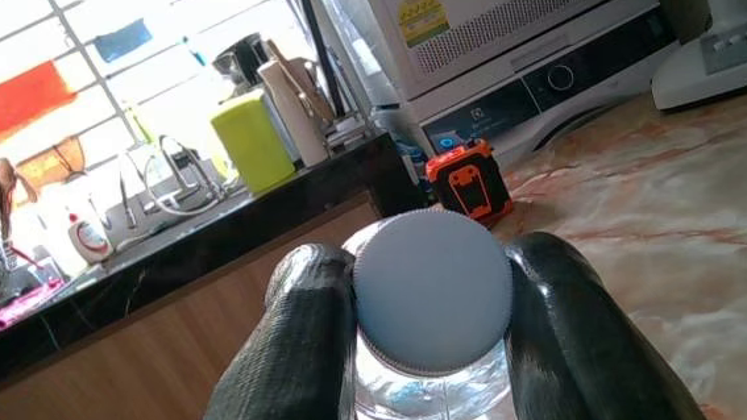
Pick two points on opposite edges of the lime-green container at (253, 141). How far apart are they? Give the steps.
Real span ≈ 11.0 cm
Edge pixels: (228, 152), (276, 133)
Span in pixels = √((276 - 228)² + (152 - 133)²) = 52 px
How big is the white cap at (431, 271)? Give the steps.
Real span ≈ 2.8 cm
Edge pixels: (430, 211), (435, 373)
Span in pixels = √((435 - 430)² + (373 - 211)²) = 162 px
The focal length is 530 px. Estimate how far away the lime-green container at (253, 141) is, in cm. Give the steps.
Distance from the camera = focal length · real span / span in pixels = 530 · 11.0 / 52 = 112.1 cm
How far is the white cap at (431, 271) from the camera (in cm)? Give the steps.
Distance from the camera = focal length · real span / span in pixels = 530 · 2.8 / 162 = 9.2 cm
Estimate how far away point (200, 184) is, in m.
1.467
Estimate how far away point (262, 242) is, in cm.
109.9
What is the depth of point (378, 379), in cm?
10.1
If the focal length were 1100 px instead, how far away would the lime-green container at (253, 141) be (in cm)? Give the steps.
Distance from the camera = focal length · real span / span in pixels = 1100 · 11.0 / 52 = 232.7 cm
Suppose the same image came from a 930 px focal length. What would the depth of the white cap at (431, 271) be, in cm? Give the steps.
Distance from the camera = focal length · real span / span in pixels = 930 · 2.8 / 162 = 16.1 cm
